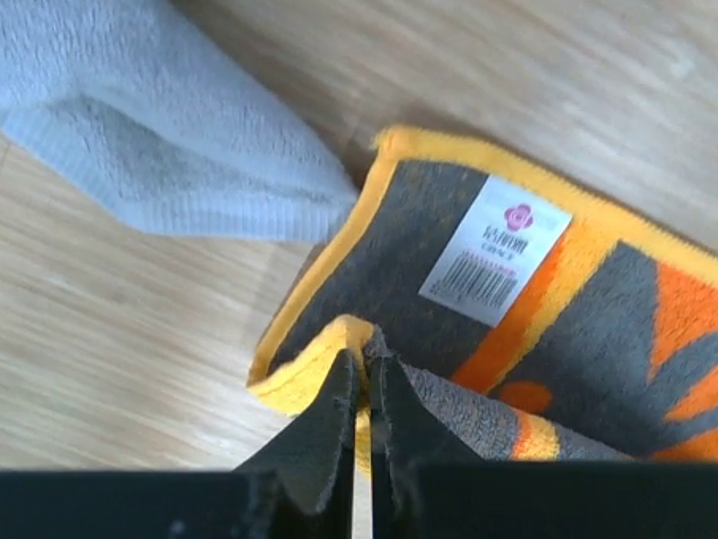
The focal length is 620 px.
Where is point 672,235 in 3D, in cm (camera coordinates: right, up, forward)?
(10.0, 1.1, 19.5)

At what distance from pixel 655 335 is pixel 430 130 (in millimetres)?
108

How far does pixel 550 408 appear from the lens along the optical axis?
0.234m

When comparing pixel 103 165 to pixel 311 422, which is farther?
pixel 103 165

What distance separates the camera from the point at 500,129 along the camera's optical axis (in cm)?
18.3

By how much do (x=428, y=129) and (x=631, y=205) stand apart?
0.223 feet

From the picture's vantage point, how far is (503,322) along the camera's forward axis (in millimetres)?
214

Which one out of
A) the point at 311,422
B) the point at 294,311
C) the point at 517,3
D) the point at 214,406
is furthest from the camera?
the point at 214,406

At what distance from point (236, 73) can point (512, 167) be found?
0.083 m

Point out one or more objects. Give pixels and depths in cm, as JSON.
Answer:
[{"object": "grey towel", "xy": [111, 81], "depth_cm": 15.3}]

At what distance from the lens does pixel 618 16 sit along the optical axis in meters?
0.164

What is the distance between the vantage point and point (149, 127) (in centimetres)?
17.0

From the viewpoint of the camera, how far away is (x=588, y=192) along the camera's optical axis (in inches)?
7.48

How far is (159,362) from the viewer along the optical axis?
0.797 feet

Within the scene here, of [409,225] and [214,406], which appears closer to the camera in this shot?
[409,225]

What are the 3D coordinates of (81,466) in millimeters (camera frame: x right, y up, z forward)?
(-124, -89, 280)

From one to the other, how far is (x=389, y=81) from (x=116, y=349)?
5.75 inches

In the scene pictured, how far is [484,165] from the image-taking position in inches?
7.33
